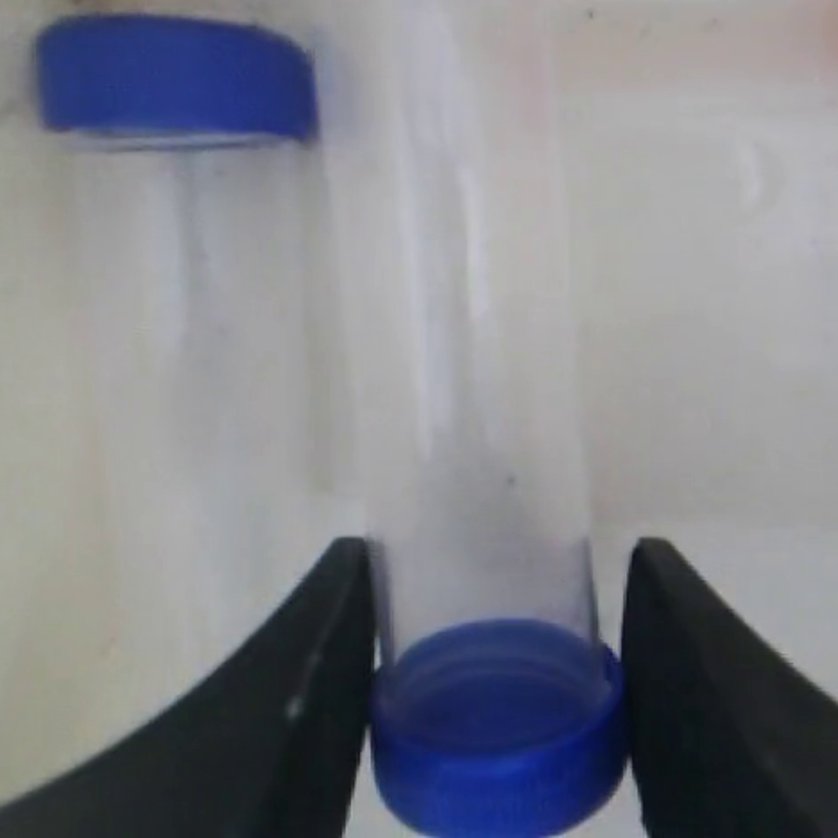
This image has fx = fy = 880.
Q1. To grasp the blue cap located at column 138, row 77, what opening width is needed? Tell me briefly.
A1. Something like 1.5cm.

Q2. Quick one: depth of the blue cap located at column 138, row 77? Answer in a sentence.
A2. It's 10.5cm away.

